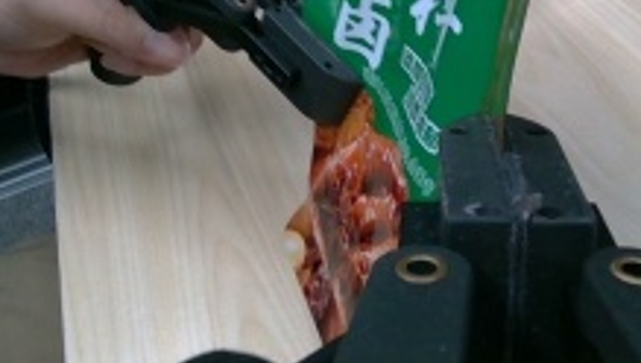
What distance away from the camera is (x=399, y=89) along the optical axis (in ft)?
0.607

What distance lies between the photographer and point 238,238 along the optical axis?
0.293 meters

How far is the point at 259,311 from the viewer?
266 millimetres

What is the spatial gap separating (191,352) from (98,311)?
1.96 inches

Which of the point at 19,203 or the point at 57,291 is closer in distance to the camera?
the point at 57,291

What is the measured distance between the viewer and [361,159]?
202mm

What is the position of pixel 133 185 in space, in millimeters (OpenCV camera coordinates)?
(-89, 1, 330)

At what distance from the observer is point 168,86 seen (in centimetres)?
37.8

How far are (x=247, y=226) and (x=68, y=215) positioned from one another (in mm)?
92

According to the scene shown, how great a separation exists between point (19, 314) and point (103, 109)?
0.125 metres

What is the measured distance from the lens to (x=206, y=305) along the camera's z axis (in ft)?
0.898

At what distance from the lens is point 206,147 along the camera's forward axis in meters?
0.337

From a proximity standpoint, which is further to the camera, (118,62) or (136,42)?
(118,62)

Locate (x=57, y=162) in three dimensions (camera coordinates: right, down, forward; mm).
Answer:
(-134, -11, 356)

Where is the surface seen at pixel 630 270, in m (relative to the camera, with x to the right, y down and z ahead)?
(0.035, 0.010, 0.068)

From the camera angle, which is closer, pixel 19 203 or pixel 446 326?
pixel 446 326

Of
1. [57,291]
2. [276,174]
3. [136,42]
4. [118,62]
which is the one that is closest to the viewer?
[136,42]

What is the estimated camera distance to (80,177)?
0.344 meters

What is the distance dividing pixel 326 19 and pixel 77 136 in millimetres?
207

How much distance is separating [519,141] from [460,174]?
0.018 meters

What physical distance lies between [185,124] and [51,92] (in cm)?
10.2

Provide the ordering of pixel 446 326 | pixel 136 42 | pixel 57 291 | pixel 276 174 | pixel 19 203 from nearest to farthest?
pixel 446 326
pixel 136 42
pixel 276 174
pixel 57 291
pixel 19 203

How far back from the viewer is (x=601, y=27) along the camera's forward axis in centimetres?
32.3
